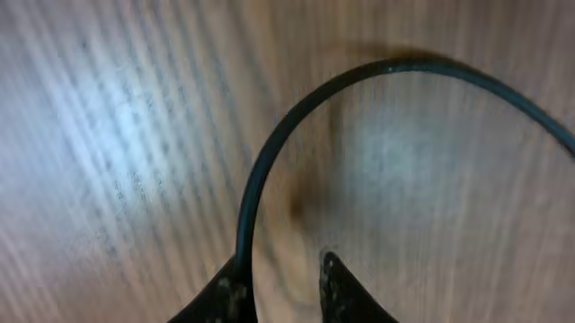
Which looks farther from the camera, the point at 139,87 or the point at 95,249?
the point at 95,249

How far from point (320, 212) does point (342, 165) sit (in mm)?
22

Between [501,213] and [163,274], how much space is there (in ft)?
0.484

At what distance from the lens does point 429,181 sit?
112 millimetres

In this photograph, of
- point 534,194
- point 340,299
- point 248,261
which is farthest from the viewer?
point 534,194

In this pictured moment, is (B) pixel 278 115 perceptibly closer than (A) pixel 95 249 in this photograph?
Yes

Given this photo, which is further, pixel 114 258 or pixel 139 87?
pixel 114 258

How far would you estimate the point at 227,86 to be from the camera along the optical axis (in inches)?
3.99

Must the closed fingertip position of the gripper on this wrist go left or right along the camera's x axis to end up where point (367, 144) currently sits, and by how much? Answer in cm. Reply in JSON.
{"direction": "right", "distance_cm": 3.0}

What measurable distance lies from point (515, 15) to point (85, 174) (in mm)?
160

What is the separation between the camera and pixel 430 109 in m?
0.102

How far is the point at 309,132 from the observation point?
0.106 m

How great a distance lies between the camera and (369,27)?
0.305ft

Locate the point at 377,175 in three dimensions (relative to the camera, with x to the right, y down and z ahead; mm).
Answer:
(34, 5, 112)

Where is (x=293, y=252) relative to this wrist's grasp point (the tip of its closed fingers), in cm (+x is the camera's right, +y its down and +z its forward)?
(0.3, 0.5, 3.1)

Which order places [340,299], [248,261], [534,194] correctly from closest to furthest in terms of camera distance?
[340,299]
[248,261]
[534,194]

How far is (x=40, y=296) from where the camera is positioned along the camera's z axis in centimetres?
13.6

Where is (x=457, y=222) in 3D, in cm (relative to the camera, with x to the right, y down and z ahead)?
(6.9, 2.5, 11.9)

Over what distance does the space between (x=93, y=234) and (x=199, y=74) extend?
8.3 centimetres

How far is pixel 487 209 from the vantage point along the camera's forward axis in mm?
117

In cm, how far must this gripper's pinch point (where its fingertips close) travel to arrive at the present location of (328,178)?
3.6

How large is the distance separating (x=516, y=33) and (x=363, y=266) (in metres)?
0.102

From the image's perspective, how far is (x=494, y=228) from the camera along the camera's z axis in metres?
0.120

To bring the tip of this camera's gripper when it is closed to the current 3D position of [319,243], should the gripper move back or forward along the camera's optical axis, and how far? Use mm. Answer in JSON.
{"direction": "forward", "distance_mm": 29}

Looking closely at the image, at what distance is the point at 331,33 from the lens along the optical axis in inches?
3.69

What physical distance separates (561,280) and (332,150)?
0.401 ft

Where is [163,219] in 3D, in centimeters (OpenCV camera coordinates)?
(-5.2, 2.4, 12.1)
